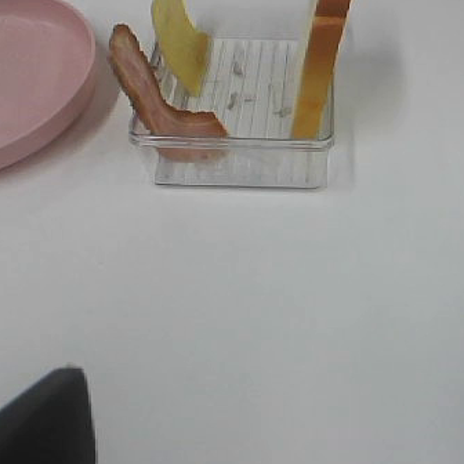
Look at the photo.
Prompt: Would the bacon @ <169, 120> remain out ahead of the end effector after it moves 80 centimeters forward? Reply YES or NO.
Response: NO.

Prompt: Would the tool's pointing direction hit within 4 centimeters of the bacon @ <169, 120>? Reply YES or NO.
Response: NO.

